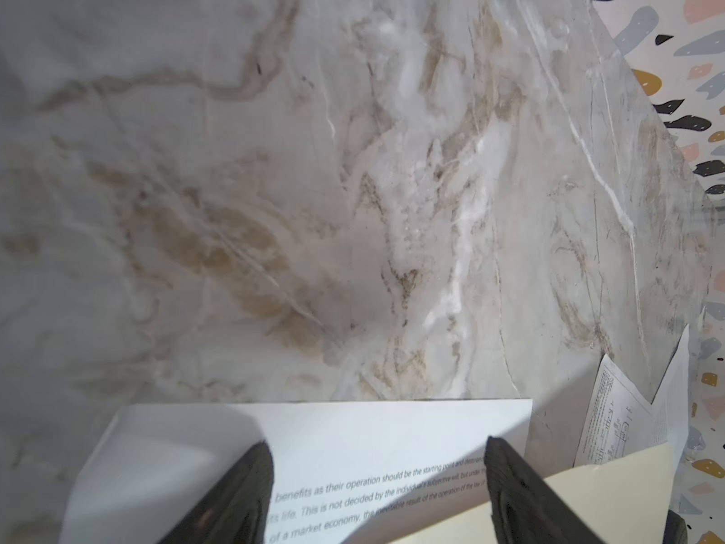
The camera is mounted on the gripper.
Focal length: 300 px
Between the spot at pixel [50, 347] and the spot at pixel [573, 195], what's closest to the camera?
spot at pixel [50, 347]

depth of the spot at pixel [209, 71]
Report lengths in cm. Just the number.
8.5

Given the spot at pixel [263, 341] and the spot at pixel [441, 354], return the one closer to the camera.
spot at pixel [263, 341]

